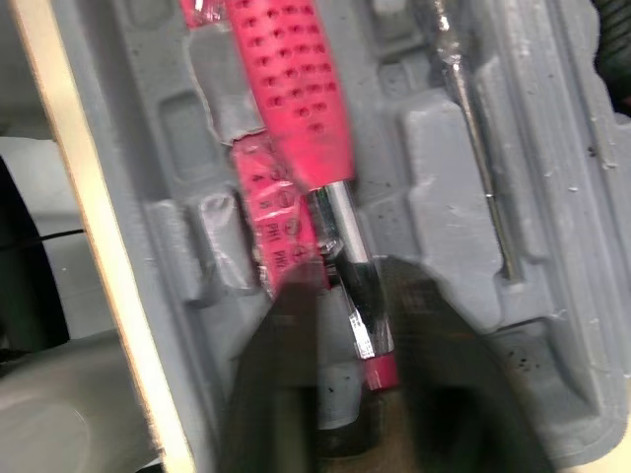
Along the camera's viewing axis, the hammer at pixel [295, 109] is 94 mm out.
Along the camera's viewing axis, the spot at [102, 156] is 110 mm out.
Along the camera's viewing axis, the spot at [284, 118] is 95 mm out.
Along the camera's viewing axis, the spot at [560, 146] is 100 mm out.
